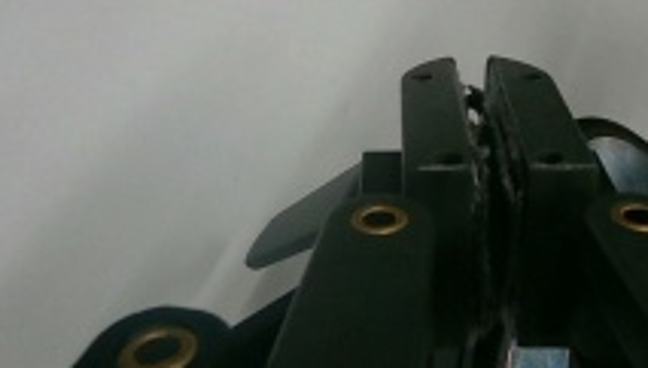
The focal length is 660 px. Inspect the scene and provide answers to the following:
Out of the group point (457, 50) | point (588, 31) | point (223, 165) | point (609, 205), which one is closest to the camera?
point (609, 205)

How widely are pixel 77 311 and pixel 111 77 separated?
2.49 inches

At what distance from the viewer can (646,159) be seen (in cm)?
12.0

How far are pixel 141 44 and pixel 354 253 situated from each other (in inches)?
5.69

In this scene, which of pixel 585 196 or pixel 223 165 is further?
pixel 223 165

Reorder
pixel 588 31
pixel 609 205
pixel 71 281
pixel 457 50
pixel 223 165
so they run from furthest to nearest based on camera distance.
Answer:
pixel 588 31
pixel 457 50
pixel 223 165
pixel 71 281
pixel 609 205

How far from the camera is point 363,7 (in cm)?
23.0

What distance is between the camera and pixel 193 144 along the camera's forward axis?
19.1cm

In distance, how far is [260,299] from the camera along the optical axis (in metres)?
0.18

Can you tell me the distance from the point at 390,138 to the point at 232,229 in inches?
2.37

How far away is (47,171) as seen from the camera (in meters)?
0.18

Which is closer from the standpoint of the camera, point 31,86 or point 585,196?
point 585,196

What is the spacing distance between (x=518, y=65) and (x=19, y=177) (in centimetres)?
12.5

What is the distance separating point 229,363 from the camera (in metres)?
0.07

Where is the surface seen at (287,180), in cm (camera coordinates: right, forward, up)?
(-1.0, 19.7, 0.1)

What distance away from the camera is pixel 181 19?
0.20 metres

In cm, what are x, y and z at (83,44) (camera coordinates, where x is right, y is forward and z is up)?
(-6.5, 19.1, 3.9)

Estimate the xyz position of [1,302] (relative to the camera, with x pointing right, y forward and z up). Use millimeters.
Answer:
(-71, 163, -26)

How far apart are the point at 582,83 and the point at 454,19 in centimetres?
6.2

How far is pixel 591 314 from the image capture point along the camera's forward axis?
0.252ft

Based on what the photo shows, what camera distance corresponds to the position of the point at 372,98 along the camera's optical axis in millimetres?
218

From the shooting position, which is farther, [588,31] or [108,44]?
[588,31]

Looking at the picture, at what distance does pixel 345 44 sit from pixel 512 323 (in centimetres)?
15.0
